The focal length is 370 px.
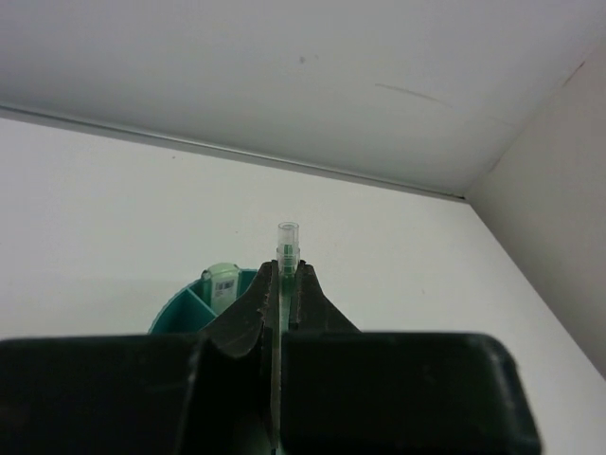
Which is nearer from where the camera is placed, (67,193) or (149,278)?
(149,278)

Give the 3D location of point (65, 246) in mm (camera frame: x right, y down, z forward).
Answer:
(-214, 17, 327)

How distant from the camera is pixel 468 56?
59.3 centimetres

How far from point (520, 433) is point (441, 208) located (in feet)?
2.359

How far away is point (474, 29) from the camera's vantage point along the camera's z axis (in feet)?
1.844

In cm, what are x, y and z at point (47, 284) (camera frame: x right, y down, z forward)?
(-21.0, 4.6, 29.8)

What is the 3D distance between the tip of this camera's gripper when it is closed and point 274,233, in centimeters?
30.8

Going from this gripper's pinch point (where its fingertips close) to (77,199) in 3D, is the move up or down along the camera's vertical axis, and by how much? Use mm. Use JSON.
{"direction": "up", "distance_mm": 47}

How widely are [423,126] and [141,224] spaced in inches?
20.41

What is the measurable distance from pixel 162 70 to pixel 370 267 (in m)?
0.374

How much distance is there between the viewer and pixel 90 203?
1.220 ft

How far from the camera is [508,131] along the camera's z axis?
74.6cm

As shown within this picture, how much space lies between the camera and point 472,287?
56.0 centimetres

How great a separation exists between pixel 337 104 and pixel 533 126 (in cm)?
42.7

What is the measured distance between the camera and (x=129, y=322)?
0.999ft

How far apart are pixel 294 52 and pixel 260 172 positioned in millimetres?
171

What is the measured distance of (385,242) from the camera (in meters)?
0.544

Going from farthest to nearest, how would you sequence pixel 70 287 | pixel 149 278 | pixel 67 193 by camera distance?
pixel 67 193 > pixel 149 278 > pixel 70 287

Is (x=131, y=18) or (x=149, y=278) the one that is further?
(x=131, y=18)

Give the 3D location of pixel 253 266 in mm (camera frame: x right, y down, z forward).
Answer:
(-58, 43, 404)

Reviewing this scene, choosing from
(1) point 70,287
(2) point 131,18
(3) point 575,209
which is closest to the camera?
(1) point 70,287

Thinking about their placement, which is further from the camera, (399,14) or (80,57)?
(399,14)

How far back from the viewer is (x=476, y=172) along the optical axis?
81.2 cm

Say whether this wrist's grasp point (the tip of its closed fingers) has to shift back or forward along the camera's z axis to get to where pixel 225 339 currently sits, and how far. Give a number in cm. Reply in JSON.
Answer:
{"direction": "back", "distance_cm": 7.3}

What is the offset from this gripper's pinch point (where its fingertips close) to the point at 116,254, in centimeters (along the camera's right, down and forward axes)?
(-17.0, 0.7, 19.5)

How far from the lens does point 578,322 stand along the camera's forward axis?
63.8 cm

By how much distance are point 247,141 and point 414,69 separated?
28.8 cm
